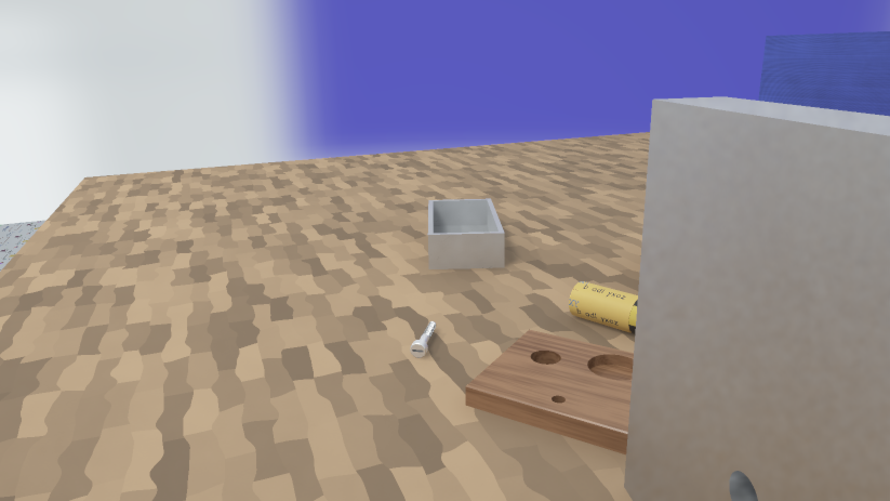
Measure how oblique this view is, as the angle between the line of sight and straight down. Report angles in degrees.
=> 72
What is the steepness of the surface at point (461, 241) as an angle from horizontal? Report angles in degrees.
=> 90
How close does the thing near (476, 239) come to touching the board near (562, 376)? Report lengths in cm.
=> 11.1
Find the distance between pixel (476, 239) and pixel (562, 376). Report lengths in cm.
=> 15.8
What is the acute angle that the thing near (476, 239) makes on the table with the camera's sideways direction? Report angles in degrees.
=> 89
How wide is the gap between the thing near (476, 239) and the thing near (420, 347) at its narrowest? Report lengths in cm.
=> 9.3
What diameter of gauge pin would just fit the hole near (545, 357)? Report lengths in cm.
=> 1.3
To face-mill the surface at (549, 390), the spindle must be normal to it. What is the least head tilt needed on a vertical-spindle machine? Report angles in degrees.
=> 0
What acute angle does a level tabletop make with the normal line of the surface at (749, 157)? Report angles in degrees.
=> 0
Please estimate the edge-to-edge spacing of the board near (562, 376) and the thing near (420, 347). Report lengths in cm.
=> 3.5
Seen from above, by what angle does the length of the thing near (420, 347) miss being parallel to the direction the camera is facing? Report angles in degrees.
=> 13
